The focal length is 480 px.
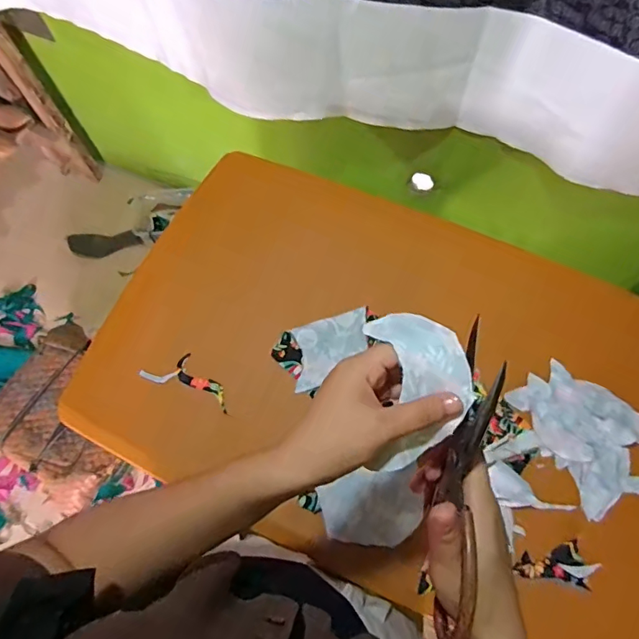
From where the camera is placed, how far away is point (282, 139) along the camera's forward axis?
3.747ft

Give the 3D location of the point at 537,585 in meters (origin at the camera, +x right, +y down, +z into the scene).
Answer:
(0.243, 0.295, 0.533)

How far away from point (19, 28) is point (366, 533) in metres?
1.329

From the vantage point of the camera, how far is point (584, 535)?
0.544m

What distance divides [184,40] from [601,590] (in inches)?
41.38

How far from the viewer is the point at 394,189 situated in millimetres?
1062

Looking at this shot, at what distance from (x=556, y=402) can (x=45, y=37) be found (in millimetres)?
1352

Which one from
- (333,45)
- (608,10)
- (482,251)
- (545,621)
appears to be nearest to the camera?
(545,621)

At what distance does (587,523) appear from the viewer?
1.799ft

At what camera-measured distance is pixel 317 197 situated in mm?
907

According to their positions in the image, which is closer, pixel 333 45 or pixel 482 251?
pixel 333 45

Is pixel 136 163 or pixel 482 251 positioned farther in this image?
pixel 136 163

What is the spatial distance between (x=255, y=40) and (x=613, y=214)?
0.730 meters

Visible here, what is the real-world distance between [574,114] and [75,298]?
1311mm

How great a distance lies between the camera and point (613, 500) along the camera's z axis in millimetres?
555

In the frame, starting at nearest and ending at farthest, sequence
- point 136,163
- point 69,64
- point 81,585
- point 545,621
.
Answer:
point 81,585 < point 545,621 < point 69,64 < point 136,163

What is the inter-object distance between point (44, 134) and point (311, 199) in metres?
0.948

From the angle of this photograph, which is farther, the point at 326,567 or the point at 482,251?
the point at 482,251

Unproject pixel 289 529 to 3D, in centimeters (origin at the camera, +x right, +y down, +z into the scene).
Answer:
(-3.4, 24.1, 55.5)

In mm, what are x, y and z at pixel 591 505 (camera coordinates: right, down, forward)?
(318, 216, 558)

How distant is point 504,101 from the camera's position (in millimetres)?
776

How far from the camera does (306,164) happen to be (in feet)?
3.773

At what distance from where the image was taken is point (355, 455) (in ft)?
0.958
